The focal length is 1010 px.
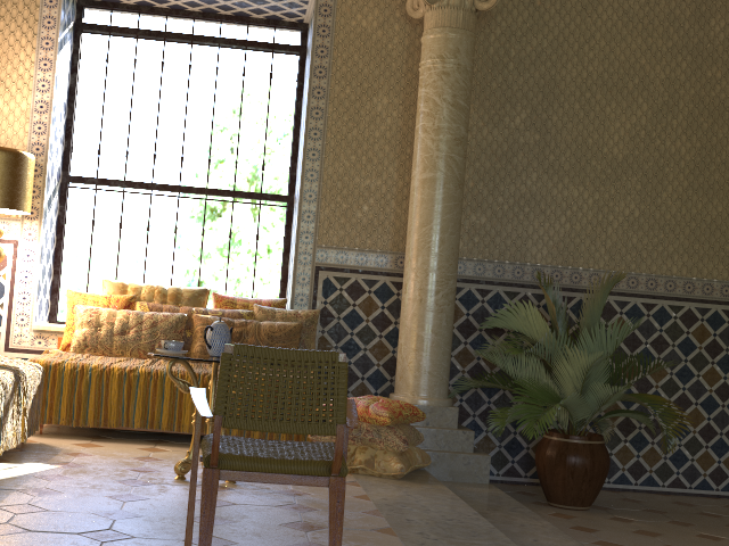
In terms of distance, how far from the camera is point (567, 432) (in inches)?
423

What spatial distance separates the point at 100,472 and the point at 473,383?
4.38m

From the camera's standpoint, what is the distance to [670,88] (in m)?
12.0

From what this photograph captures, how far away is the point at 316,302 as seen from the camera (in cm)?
1140

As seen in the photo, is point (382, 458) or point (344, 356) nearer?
point (344, 356)

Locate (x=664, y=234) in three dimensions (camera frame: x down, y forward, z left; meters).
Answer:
(-0.45, 11.98, -3.51)

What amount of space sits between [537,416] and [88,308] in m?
4.69

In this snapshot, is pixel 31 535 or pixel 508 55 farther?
pixel 508 55

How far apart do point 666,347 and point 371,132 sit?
4.27 metres

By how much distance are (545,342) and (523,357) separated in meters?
0.41

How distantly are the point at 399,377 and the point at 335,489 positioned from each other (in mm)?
5692

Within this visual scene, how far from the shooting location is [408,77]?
11635mm

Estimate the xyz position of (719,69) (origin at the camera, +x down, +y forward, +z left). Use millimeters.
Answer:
(-2401, 12137, -4189)

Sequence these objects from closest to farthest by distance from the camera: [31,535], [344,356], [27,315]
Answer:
[344,356], [31,535], [27,315]

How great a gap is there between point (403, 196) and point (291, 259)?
155 cm

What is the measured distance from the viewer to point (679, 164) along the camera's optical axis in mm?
12028

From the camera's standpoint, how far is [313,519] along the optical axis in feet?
22.2

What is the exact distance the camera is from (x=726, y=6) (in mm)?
12170

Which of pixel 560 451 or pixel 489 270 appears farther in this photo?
pixel 489 270

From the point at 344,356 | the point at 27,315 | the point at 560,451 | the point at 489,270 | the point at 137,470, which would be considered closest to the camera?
the point at 344,356

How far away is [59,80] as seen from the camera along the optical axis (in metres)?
11.4

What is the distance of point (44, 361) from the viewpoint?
32.0ft

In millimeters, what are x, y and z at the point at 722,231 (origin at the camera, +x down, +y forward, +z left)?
(-488, 12072, -4218)
